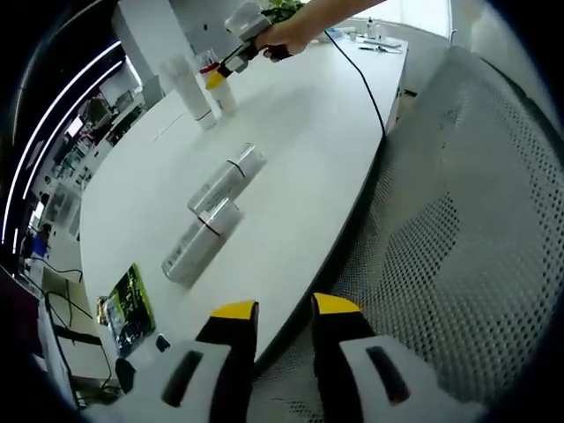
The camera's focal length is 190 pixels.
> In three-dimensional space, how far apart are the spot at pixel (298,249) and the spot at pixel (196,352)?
148 millimeters
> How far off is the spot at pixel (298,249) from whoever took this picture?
190 millimeters
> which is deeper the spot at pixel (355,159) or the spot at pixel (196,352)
the spot at pixel (355,159)
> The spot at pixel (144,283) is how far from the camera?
205 millimeters
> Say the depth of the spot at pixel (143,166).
373 millimeters
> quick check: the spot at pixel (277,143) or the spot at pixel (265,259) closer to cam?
the spot at pixel (265,259)
